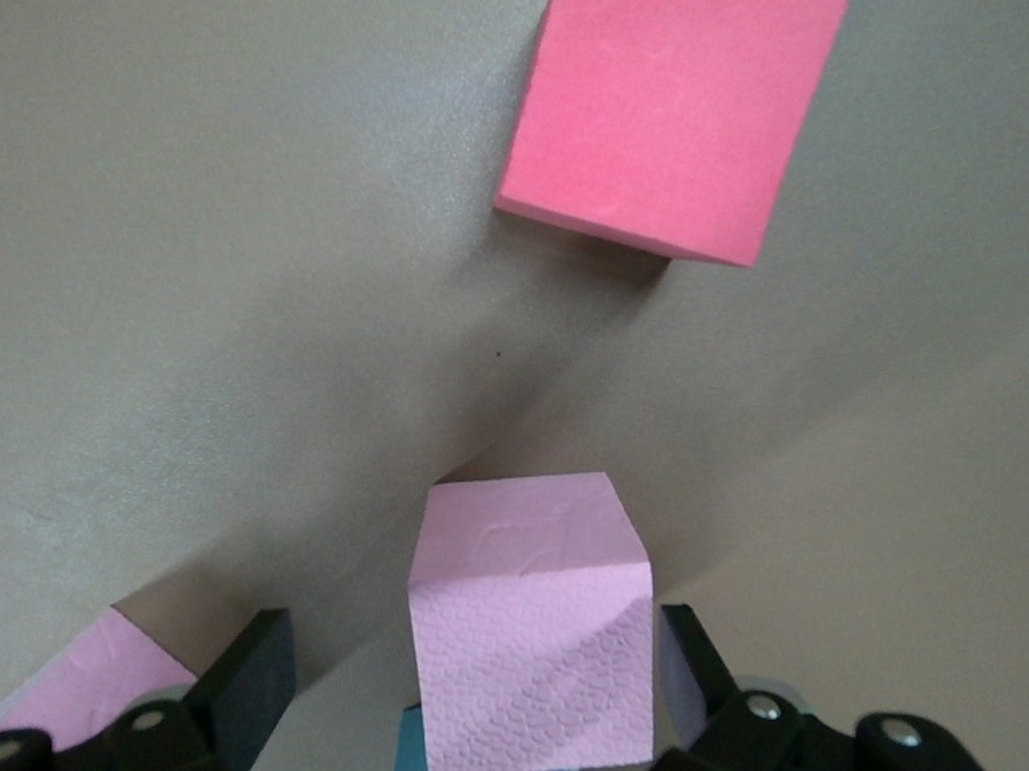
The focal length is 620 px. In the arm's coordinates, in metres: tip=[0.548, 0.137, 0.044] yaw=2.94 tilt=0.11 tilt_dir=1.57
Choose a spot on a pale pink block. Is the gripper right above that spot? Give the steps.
Pale pink block: at (531, 627)
Spot straight below the gripper: (477, 614)
Error right in the image ≈ 0.014 m
Error up in the image ≈ 0.004 m
Image right, in the arm's axes = (cos(yaw), sin(yaw)) = (cos(2.94), sin(2.94)) = (-0.980, 0.200)
Image up, in the arm's axes = (-sin(yaw), cos(yaw)) = (-0.200, -0.980)
Move = error right * image right + error up * image up = 0.014 * (-0.980, 0.200) + 0.004 * (-0.200, -0.980) = (-0.015, -0.001) m
New position = tip + move = (0.548, 0.137) + (-0.015, -0.001) = (0.533, 0.136) m
Distance to move = sqrt((-0.015)^2 + (-0.001)^2) = 0.015 m
Lined up (within 0.02 m)? 0.015 < 0.02, so yes
